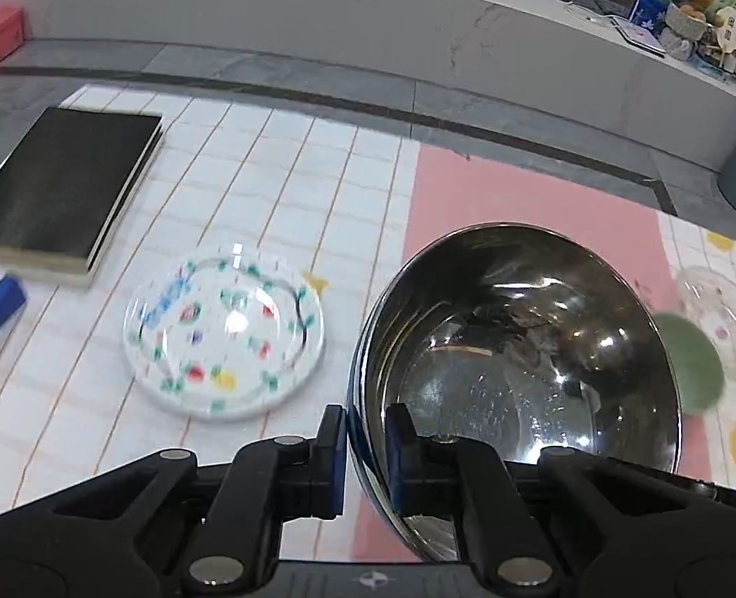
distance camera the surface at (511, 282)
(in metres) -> 0.20
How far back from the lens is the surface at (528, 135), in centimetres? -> 138
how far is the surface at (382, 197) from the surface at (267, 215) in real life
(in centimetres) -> 11
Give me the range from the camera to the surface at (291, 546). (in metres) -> 0.29
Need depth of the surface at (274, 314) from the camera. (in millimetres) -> 385
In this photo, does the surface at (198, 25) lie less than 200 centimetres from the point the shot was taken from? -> Yes.
